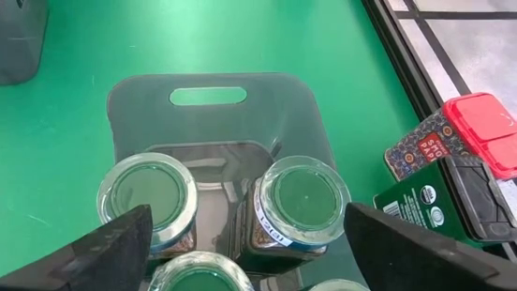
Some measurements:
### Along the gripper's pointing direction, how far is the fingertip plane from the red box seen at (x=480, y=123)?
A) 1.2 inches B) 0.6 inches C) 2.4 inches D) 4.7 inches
D

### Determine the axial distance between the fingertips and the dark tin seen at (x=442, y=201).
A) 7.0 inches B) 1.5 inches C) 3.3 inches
C

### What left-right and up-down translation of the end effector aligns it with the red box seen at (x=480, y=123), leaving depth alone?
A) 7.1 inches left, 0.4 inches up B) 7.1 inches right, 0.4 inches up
B

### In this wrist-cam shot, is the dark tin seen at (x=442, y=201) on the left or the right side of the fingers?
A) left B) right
B

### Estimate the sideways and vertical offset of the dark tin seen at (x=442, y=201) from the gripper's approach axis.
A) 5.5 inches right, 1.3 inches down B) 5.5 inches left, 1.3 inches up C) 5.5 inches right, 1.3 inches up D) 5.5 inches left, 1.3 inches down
A

